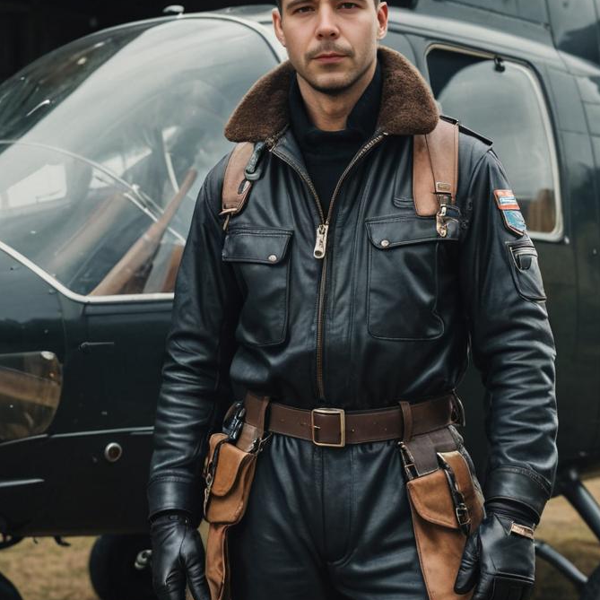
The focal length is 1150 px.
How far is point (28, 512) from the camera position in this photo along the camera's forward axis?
3365 millimetres

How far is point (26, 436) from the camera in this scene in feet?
10.6

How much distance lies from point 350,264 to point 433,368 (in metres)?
0.25

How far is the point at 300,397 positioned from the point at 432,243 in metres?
0.38

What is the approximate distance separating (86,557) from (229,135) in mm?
4436

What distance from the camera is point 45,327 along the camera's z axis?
10.5 ft

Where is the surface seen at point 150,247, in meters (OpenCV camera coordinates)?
(-0.44, -0.16, 3.40)

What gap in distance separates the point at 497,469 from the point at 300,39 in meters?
0.87

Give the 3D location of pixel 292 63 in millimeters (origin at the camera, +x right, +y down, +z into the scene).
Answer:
(-14, -460, 2238)

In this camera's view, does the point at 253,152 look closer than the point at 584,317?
Yes

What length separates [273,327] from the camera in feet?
7.06

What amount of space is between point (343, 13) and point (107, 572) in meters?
3.60

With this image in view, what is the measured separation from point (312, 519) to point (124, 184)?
166 cm

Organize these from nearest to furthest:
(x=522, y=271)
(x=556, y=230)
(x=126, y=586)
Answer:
(x=522, y=271), (x=556, y=230), (x=126, y=586)

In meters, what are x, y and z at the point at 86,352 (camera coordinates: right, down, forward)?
(-0.60, 0.15, 3.26)

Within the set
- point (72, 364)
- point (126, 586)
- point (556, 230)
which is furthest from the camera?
point (126, 586)

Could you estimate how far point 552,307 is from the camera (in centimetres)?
401

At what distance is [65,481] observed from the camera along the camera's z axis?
10.9ft

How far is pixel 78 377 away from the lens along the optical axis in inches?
128

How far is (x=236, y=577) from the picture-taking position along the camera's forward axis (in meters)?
2.20

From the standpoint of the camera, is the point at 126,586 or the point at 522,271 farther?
the point at 126,586

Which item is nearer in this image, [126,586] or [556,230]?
[556,230]

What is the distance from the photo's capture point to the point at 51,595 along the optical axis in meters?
5.39
